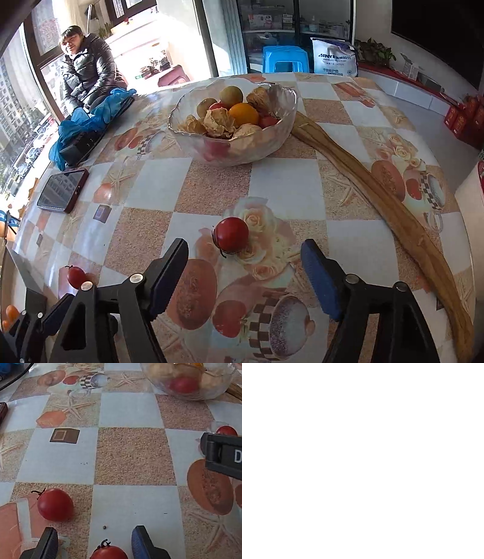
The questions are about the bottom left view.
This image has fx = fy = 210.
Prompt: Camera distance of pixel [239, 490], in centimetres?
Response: 14.9

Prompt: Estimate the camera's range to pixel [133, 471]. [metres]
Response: 0.157

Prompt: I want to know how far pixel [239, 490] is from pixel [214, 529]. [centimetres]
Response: 4.7

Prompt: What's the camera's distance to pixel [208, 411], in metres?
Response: 0.217

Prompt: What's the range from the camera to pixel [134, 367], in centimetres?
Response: 28.5

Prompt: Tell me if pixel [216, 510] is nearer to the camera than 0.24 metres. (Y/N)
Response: Y.

